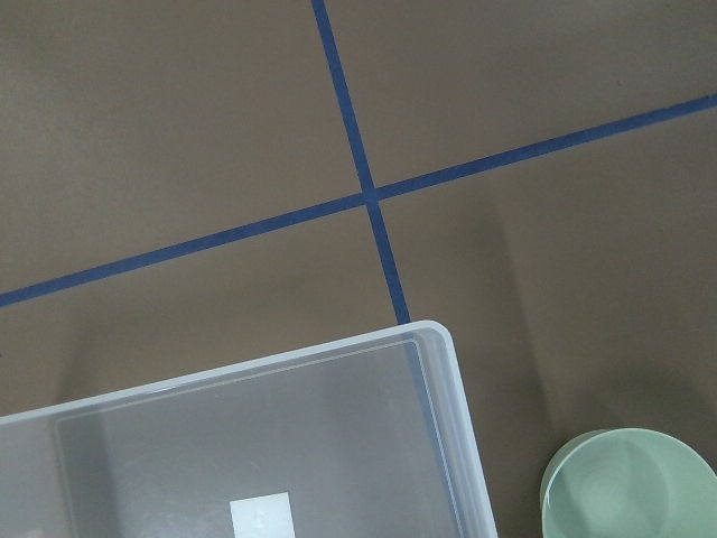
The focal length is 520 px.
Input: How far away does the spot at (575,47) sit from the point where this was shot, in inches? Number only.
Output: 15.7
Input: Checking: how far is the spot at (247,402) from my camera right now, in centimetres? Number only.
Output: 39.7
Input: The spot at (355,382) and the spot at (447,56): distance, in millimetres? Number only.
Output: 261
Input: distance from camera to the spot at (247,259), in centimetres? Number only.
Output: 40.6
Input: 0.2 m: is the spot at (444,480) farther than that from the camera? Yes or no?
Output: Yes.
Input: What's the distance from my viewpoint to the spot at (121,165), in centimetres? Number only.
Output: 41.7
